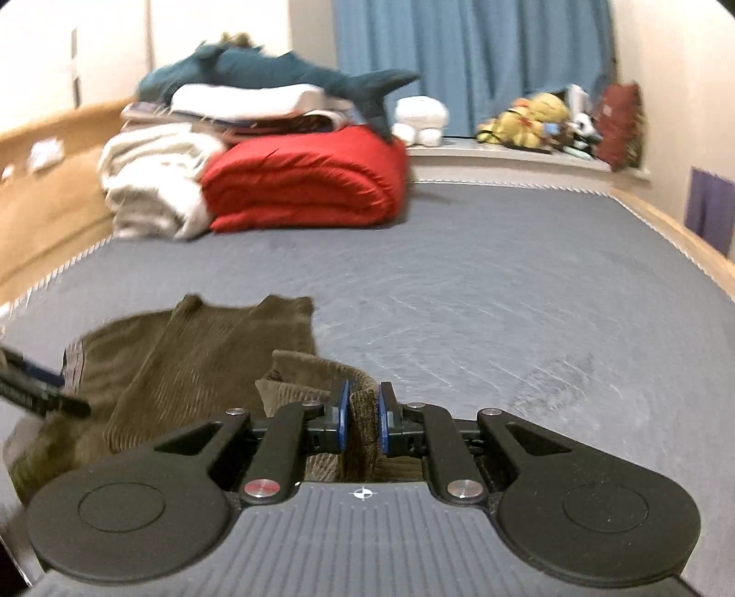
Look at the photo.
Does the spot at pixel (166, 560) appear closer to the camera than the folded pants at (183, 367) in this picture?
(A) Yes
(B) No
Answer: (A) Yes
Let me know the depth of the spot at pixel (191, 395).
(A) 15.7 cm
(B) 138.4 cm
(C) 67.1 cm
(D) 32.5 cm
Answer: (D) 32.5 cm
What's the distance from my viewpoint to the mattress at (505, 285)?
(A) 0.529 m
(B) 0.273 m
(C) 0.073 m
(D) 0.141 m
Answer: (A) 0.529 m
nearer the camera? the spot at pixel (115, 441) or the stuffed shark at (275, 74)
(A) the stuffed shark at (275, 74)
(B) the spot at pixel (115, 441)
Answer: (B) the spot at pixel (115, 441)
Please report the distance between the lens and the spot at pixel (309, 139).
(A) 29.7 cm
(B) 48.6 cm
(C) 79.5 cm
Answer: (C) 79.5 cm
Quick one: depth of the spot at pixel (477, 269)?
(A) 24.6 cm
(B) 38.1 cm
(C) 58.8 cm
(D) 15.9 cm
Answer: (C) 58.8 cm
